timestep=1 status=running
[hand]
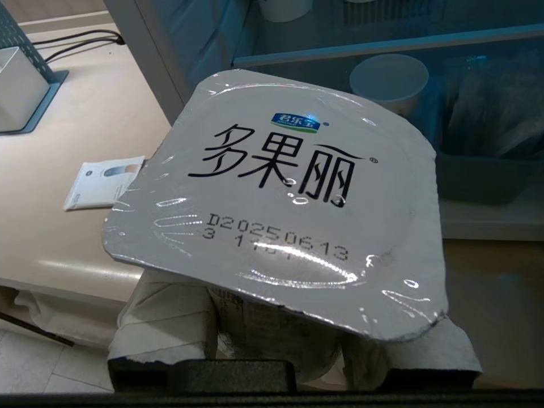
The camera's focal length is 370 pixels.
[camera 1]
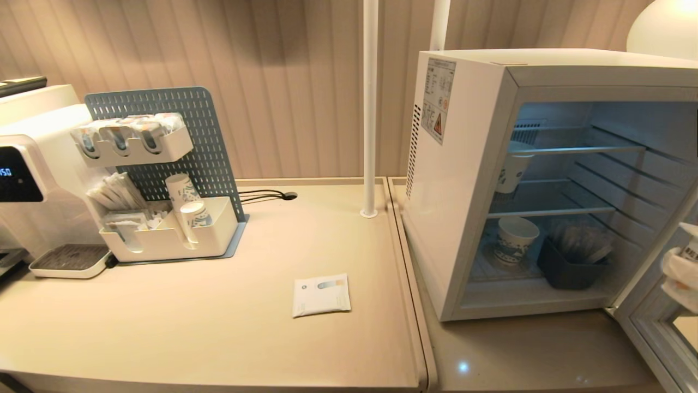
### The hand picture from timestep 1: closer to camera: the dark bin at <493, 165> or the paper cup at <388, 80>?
The dark bin

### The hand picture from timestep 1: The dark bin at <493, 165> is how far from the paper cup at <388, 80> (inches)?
5.1 inches

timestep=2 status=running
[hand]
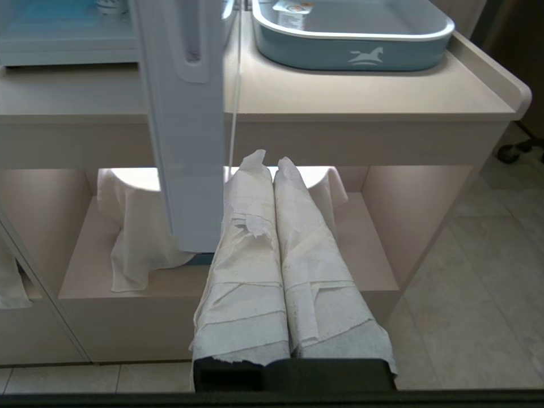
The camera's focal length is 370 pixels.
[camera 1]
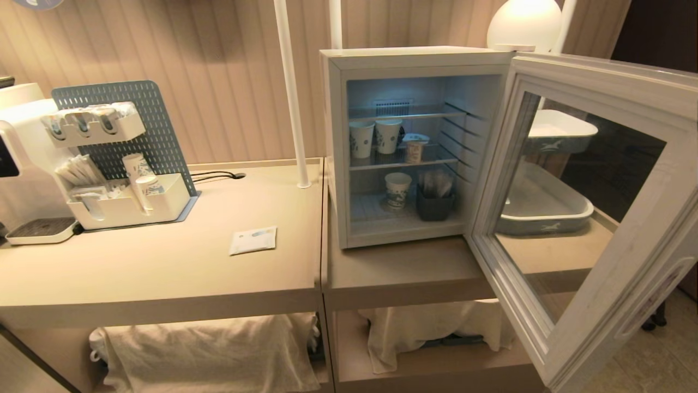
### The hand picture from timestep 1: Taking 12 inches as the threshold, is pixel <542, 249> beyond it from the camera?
Yes

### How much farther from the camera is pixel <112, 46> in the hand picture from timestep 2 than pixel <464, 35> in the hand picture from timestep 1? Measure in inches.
9.2 inches

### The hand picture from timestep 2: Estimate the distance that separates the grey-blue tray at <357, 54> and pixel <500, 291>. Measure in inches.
48.6 inches

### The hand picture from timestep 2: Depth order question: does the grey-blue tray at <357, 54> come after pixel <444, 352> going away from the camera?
No

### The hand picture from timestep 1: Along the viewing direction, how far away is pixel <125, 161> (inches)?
23.6 inches

